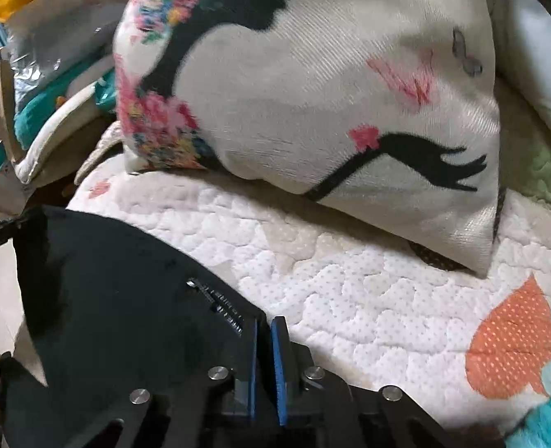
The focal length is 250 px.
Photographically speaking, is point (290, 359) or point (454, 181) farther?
point (454, 181)

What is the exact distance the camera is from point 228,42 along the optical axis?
11.6 cm

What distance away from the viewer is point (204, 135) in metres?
0.16

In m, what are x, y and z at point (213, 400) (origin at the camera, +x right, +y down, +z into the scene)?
(-0.018, 0.052, 0.060)

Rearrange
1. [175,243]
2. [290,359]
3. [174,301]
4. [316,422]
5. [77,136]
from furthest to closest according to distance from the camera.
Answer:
[77,136] → [175,243] → [174,301] → [290,359] → [316,422]

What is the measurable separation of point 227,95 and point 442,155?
121 mm

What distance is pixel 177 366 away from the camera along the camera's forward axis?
0.420ft

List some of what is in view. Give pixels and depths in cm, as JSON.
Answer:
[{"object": "white quilted sofa cover", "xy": [366, 294], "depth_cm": 14.3}, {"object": "white printed label", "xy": [222, 307], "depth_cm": 14.5}]

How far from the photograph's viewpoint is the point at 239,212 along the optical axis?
197 millimetres

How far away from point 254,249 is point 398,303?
0.342 feet

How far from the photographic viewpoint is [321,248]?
16.7cm

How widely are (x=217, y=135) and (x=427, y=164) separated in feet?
0.40

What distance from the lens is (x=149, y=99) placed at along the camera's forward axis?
6.52 inches

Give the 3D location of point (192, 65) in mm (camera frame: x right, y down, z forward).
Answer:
(-50, -103, 132)

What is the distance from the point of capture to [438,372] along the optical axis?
0.10 m

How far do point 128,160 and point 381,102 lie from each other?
28.3cm

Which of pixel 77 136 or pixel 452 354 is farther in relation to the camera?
pixel 77 136

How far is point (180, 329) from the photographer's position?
0.14 metres
